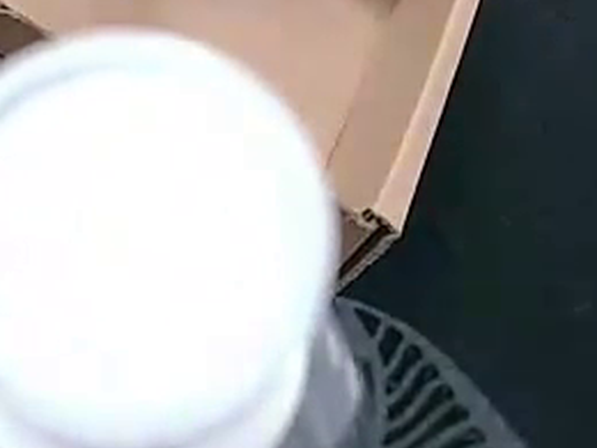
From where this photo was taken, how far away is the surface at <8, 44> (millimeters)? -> 185
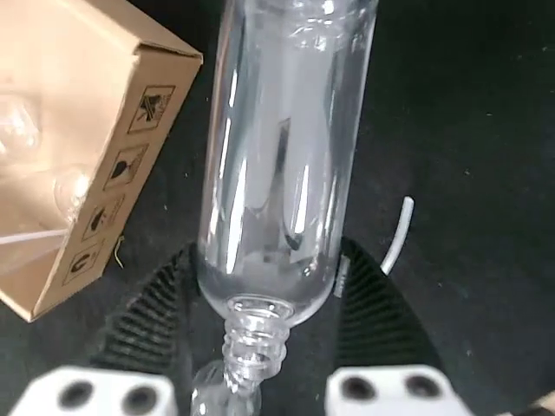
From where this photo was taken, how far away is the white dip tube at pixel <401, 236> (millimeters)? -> 182
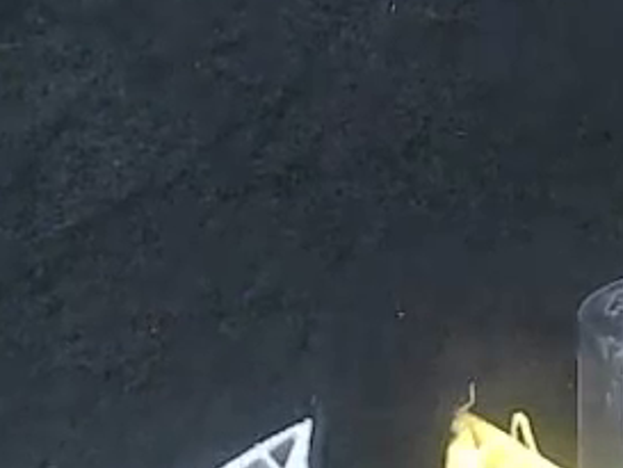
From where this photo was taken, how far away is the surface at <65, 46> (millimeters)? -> 234
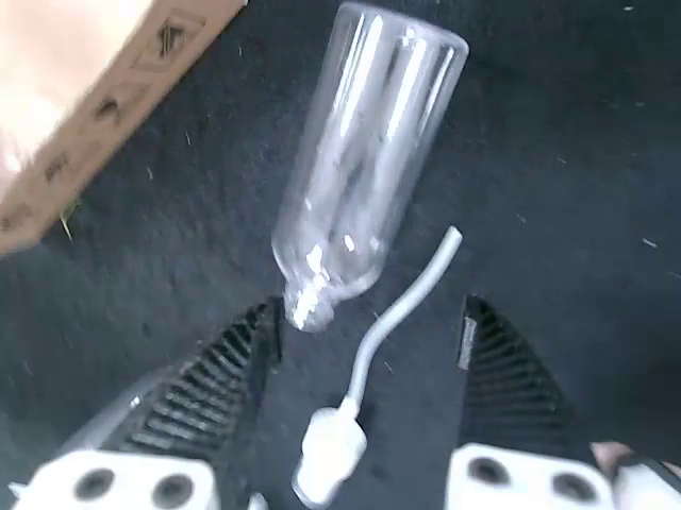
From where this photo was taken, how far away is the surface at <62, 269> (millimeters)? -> 228
